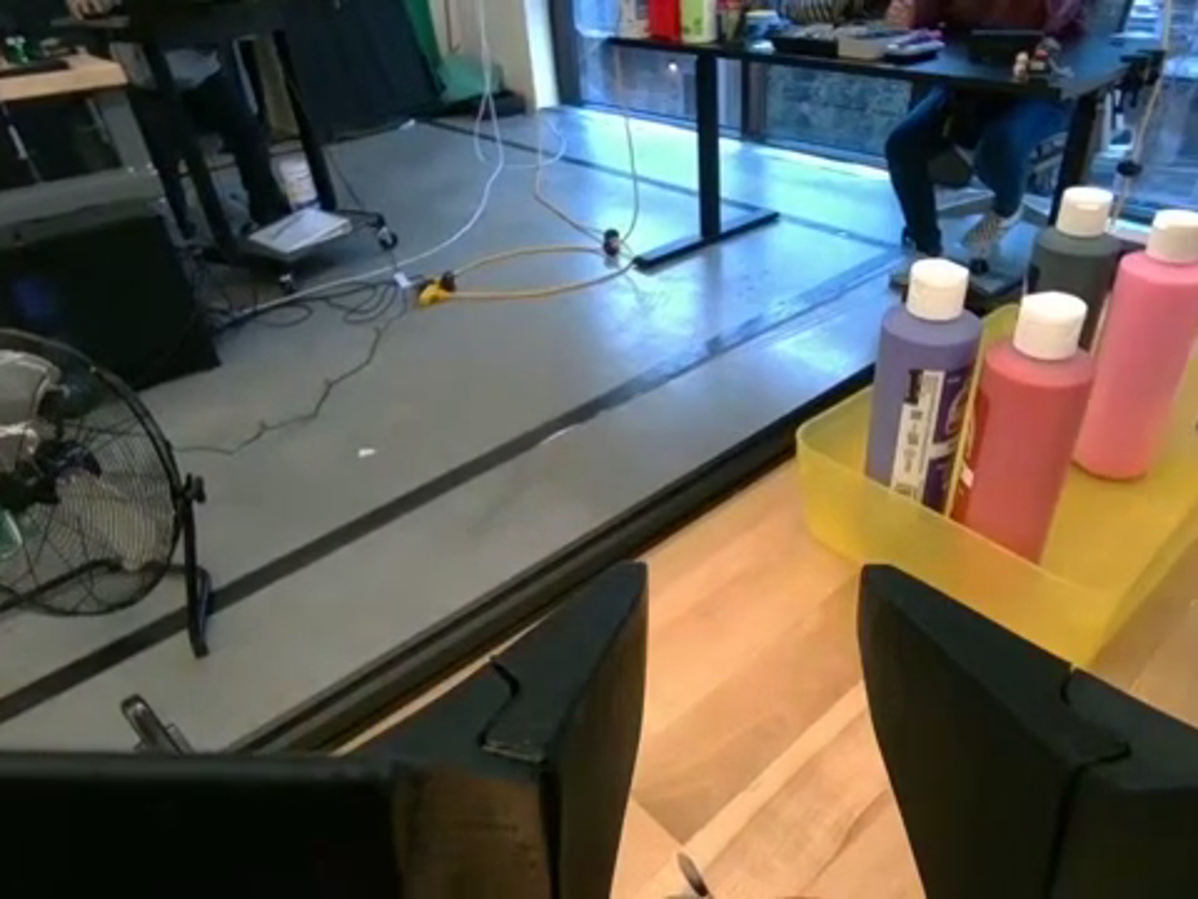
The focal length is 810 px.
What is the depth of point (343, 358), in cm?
251.2
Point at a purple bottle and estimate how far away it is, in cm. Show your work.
Position in the image: (927, 328)
Endpoints: (876, 374), (967, 389)
Size in the image = √((967 − 876)² + (389 − 374)²) = 92 px
Real size ≈ 4.5 cm
Distance from the camera = focal length × real size / size in the image = 810 × 4.5 / 92 = 39.6 cm
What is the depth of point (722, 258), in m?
3.071
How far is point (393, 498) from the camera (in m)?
1.914
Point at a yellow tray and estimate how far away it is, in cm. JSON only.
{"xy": [1131, 523], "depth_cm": 48.2}
